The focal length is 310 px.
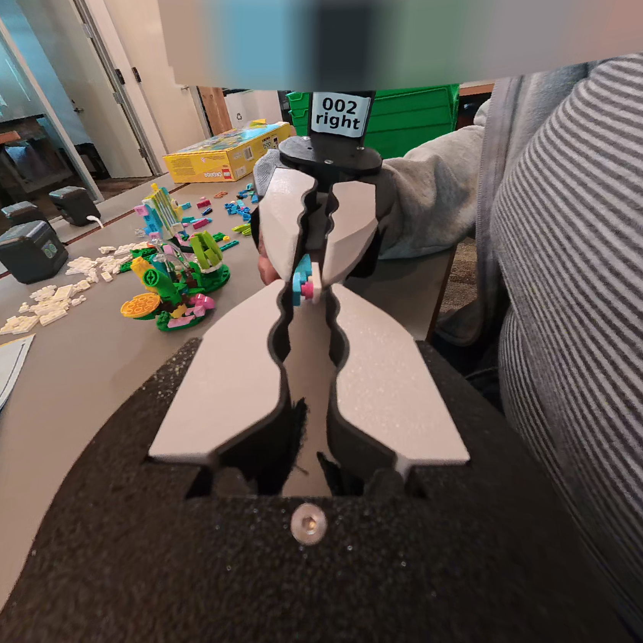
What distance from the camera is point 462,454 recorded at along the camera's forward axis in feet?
0.219

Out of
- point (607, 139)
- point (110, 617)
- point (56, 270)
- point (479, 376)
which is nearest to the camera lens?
point (110, 617)

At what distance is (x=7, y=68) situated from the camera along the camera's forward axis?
264.0 centimetres

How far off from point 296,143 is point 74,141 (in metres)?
5.679

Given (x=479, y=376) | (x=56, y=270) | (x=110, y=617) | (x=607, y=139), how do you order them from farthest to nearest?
(x=56, y=270), (x=479, y=376), (x=607, y=139), (x=110, y=617)

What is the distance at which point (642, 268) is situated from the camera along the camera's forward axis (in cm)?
9.7

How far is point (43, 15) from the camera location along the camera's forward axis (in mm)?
3144

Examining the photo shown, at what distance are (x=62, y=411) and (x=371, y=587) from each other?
0.265 m

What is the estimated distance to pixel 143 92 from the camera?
3727mm

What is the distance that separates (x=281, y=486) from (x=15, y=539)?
14.2 centimetres

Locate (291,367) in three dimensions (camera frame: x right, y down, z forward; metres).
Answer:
(-0.023, 0.032, 0.224)

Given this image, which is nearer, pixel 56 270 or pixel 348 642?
pixel 348 642

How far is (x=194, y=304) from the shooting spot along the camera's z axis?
0.940 ft

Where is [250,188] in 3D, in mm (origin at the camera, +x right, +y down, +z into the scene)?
(-137, -254, 564)

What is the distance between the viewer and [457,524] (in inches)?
2.06

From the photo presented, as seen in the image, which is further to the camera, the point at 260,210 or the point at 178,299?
the point at 178,299

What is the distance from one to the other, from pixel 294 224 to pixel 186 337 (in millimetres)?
166

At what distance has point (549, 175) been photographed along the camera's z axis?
0.510 feet

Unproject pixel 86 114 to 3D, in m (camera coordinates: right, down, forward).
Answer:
(-3.171, -2.792, 3.836)

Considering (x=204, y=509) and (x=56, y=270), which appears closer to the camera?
(x=204, y=509)

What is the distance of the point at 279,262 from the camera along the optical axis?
144mm

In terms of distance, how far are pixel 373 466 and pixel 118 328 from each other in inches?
11.91

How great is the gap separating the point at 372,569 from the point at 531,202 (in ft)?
0.606
